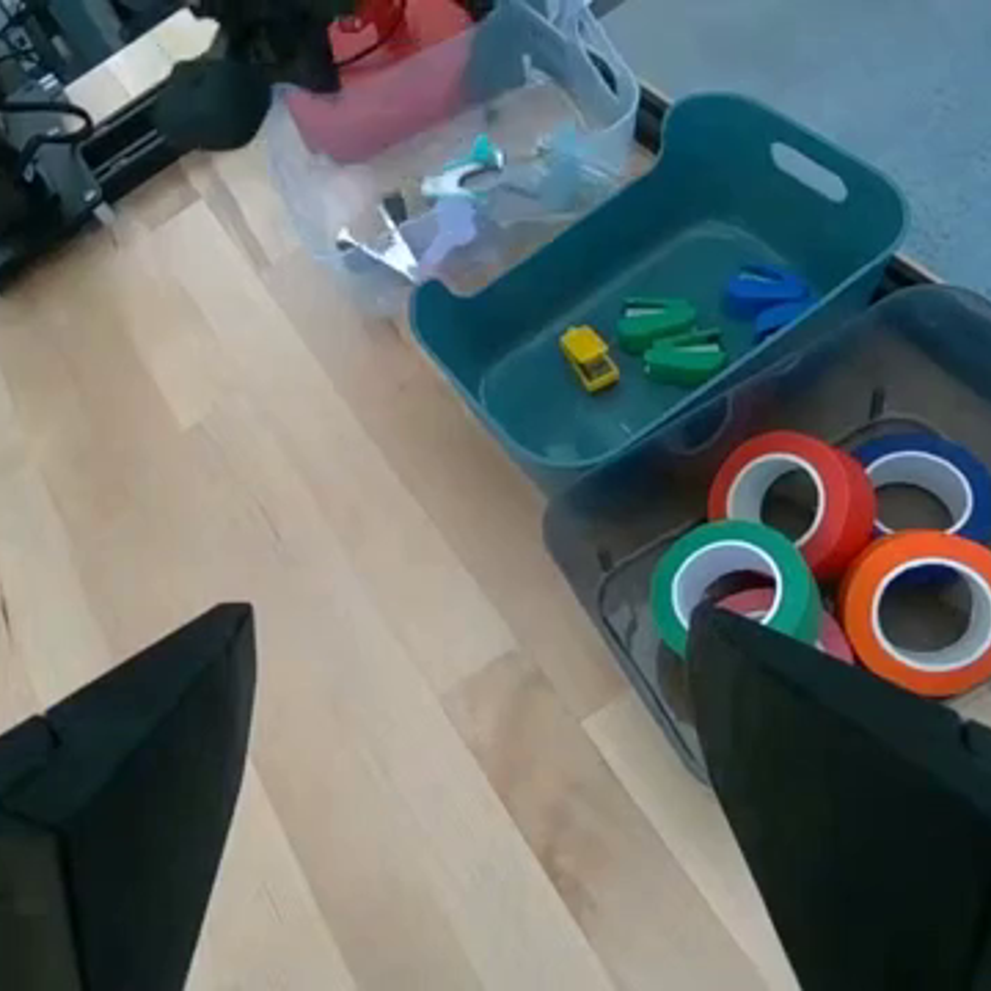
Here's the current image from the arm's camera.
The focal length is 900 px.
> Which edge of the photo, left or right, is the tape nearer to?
right
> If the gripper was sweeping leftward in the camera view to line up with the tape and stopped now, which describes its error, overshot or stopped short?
overshot
